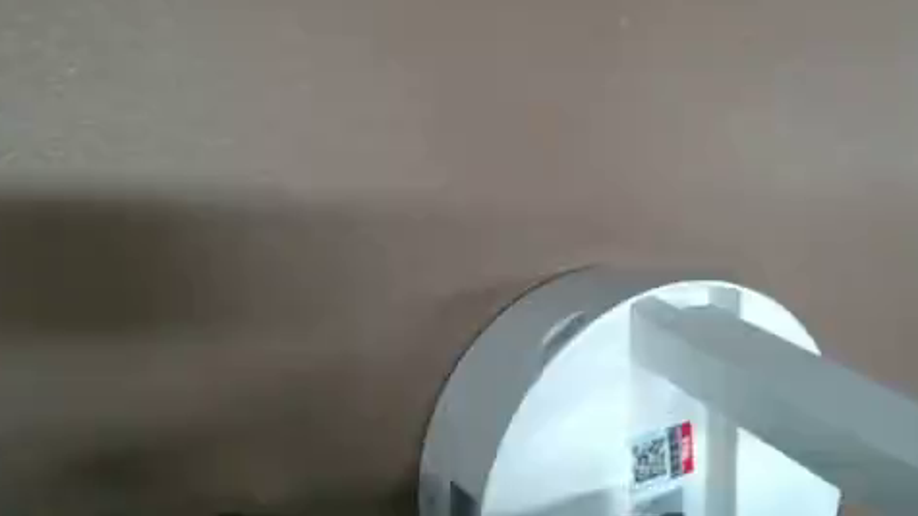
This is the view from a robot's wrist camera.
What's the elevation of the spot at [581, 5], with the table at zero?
0.0 cm
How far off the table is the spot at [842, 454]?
9.5 cm
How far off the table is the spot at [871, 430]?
9.9 cm
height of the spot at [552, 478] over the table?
3.6 cm
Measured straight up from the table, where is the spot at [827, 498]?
3.7 cm
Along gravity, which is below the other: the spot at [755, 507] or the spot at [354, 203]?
The spot at [354, 203]
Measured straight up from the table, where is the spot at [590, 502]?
3.6 cm
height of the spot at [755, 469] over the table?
3.6 cm
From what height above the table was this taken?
17.6 cm
